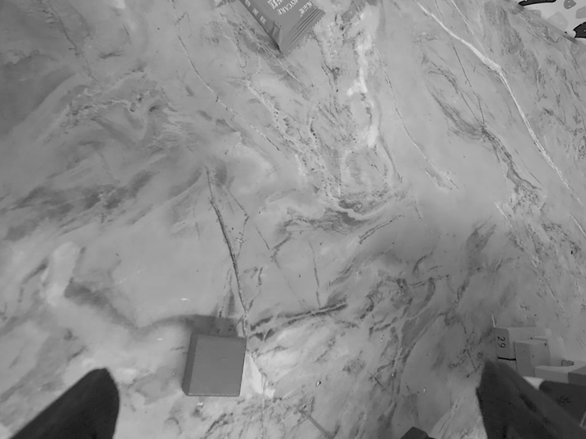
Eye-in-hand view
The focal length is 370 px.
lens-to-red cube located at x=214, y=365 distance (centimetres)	21
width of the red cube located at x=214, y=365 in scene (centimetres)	3
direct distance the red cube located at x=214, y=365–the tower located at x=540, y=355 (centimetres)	30
